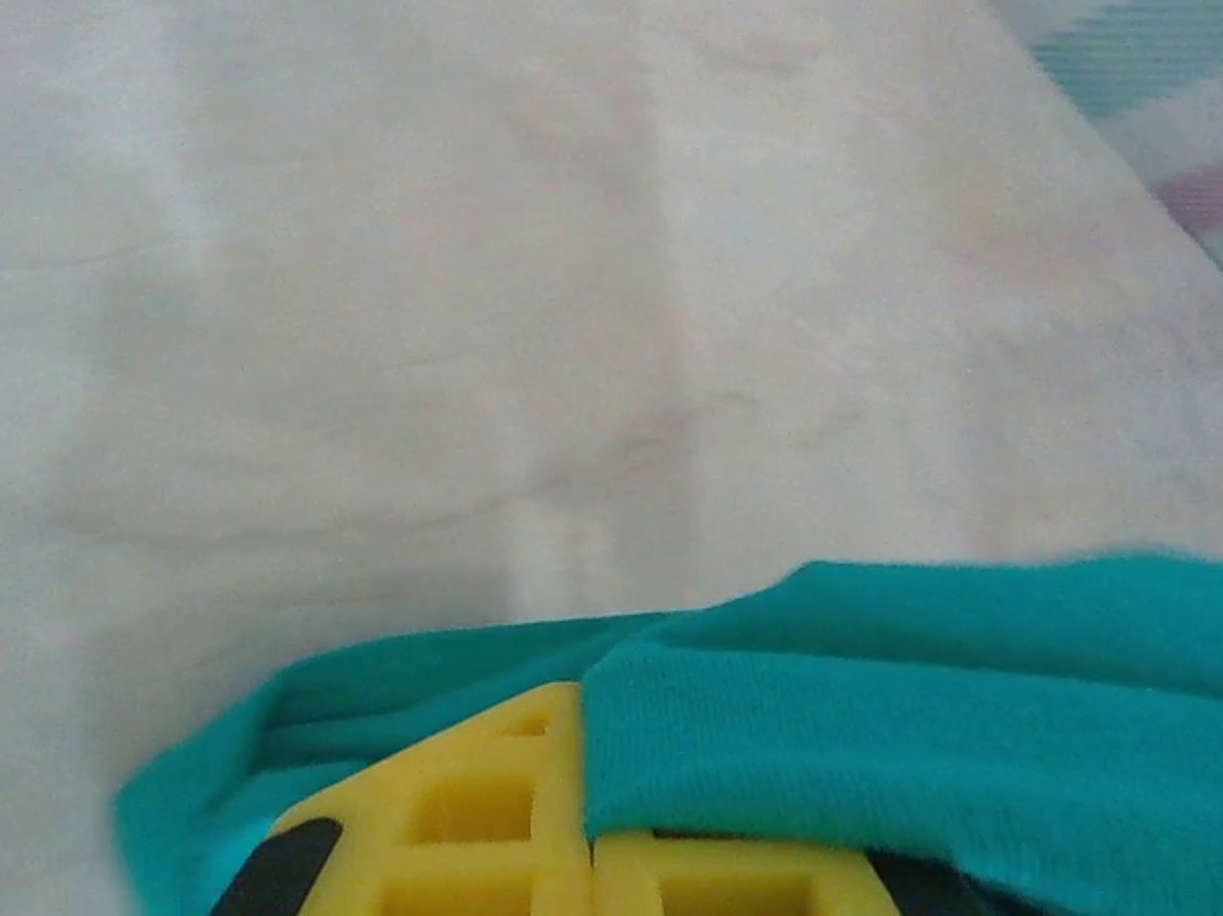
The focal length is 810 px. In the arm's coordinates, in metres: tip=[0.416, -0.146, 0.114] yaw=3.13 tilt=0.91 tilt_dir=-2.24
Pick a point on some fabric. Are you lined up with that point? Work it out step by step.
Fabric: at (1035, 730)
Spot straight below the gripper: (591, 731)
Error right in the image ≈ 0.012 m
Error up in the image ≈ 0.003 m
Image right, in the arm's axes = (cos(yaw), sin(yaw)) = (cos(3.13), sin(3.13)) = (-1.000, 0.012)
Image up, in the arm's axes = (-sin(yaw), cos(yaw)) = (-0.012, -1.000)
Move = error right * image right + error up * image up = 0.012 * (-1.000, 0.012) + 0.003 * (-0.012, -1.000) = (-0.012, -0.003) m
New position = tip + move = (0.416, -0.146) + (-0.012, -0.003) = (0.404, -0.149) m
Length of the move = sqrt((-0.012)^2 + (-0.003)^2) = 0.012 m
Lined up (within 0.02 m)? 0.012 < 0.02, so yes
